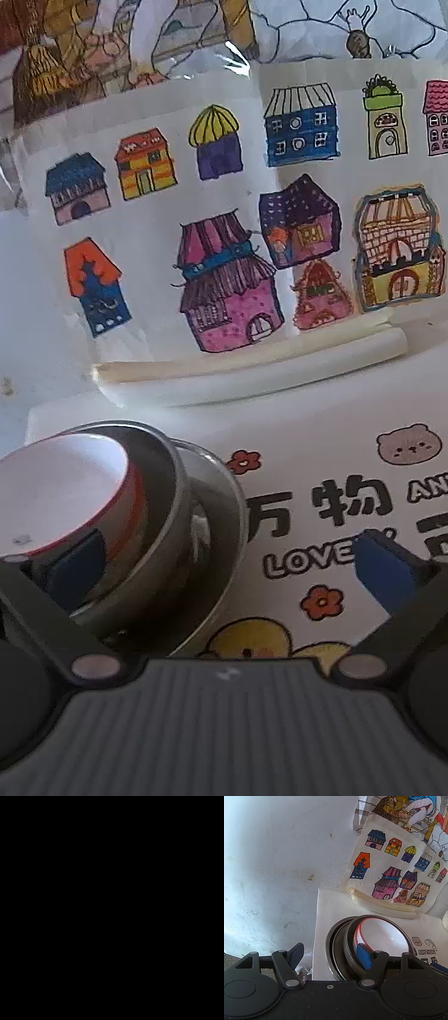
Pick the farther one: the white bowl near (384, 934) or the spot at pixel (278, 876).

spot at pixel (278, 876)

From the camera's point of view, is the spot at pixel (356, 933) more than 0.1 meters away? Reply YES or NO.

YES.

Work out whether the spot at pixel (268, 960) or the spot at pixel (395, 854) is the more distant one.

spot at pixel (395, 854)

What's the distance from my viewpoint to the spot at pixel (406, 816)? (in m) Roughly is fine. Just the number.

0.22

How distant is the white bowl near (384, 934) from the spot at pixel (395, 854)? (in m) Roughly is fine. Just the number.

0.22

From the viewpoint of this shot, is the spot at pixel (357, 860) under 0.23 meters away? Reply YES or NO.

NO.

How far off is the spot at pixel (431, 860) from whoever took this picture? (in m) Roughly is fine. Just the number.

0.29

